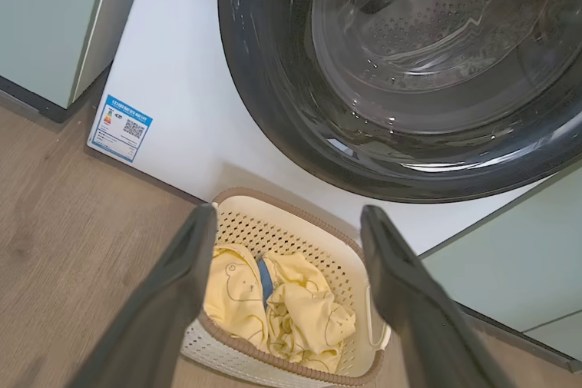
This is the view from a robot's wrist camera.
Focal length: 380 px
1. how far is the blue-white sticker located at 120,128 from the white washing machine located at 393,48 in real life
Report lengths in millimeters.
407 mm.
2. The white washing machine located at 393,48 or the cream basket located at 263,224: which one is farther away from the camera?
The cream basket.
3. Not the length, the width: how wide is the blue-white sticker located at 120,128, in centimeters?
7.0 cm.
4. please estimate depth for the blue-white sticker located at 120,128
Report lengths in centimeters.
56.6 cm.
